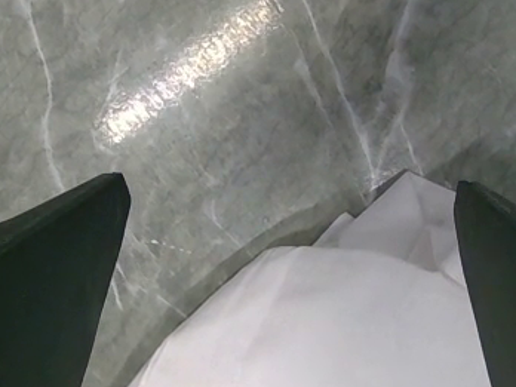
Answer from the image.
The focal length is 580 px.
1. In this wrist-cam shot, is the white cloth at pixel column 332, row 359 on the left or the right side of the fingers?
[1] right
[2] left
1
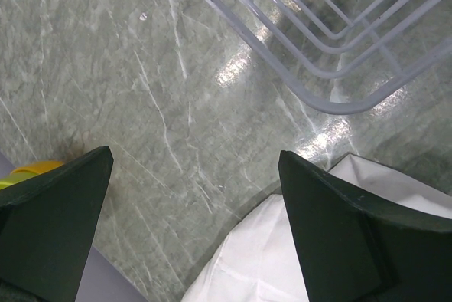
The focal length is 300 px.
2. In this wrist-cam shot, is the white cloth at pixel column 254, row 267 on the left or the right side of the fingers?
[1] left
[2] right
2
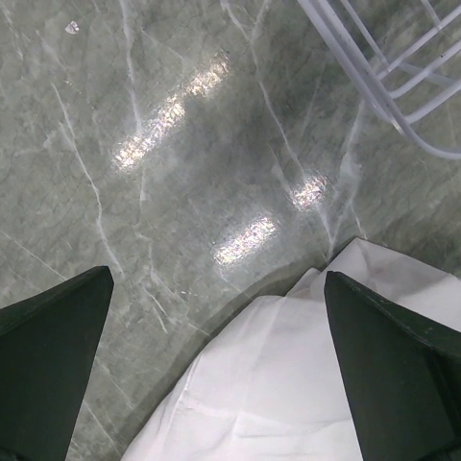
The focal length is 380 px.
3. In this wrist-cam shot, is the white cloth at pixel column 262, row 396 on the left or the right side of the fingers?
[1] right
[2] left
1
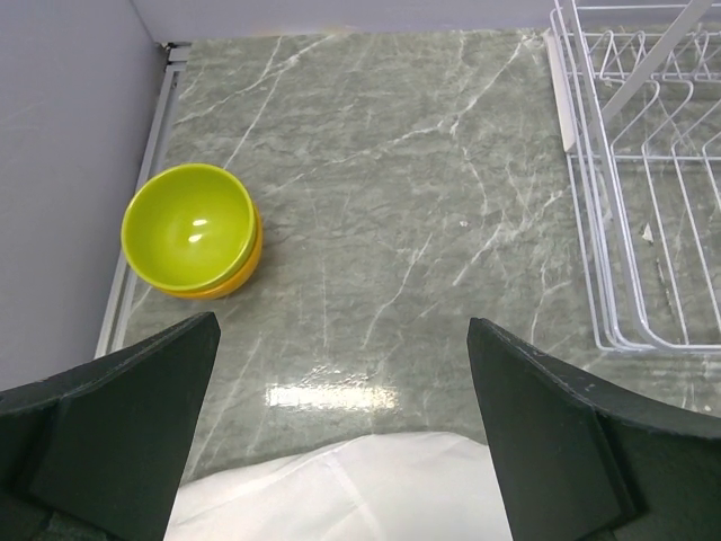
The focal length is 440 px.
4. In this wrist-cam shot, is the white cloth at pixel column 394, row 487 on the left or the right side of the fingers?
[1] left
[2] right
2
